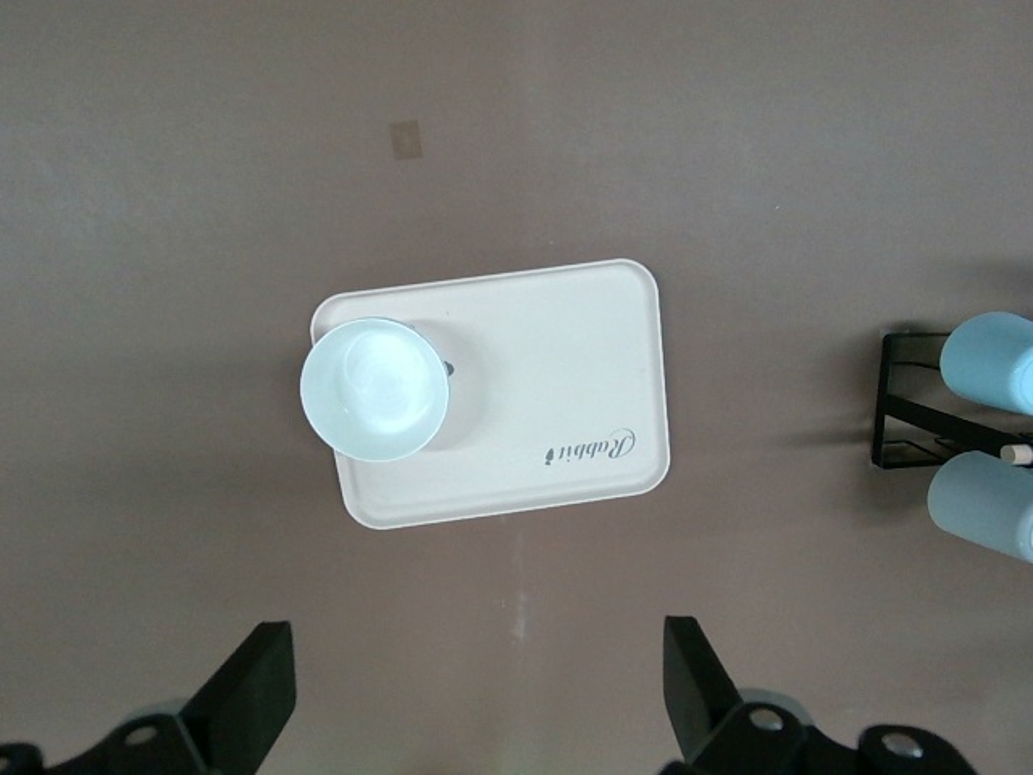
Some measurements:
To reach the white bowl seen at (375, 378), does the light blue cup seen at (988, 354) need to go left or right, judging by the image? left
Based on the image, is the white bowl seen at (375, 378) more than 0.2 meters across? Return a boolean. false
